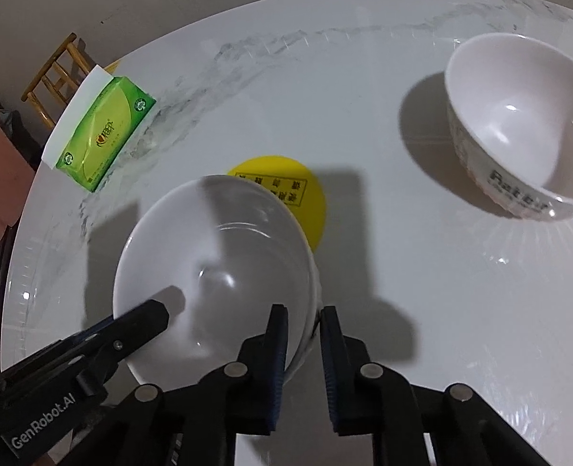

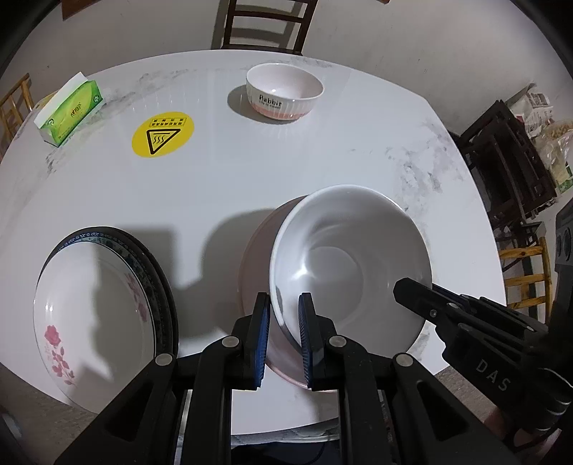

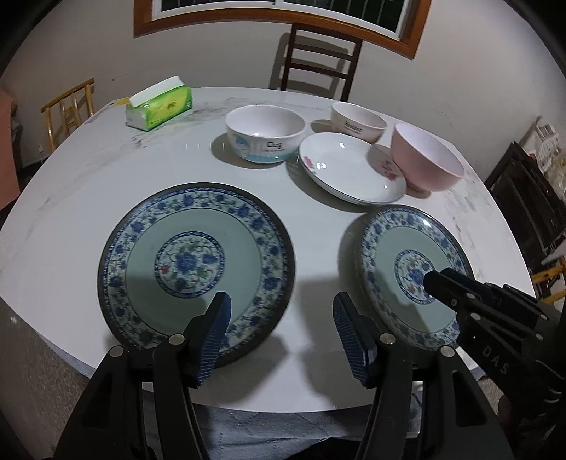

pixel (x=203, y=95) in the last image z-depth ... 0.466 m
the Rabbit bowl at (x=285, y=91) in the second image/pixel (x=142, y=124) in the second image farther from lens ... the Rabbit bowl at (x=285, y=91) in the second image
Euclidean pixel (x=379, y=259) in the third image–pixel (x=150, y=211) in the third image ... 0.262 m
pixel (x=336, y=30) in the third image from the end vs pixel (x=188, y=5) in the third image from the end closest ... pixel (x=336, y=30) in the third image from the end
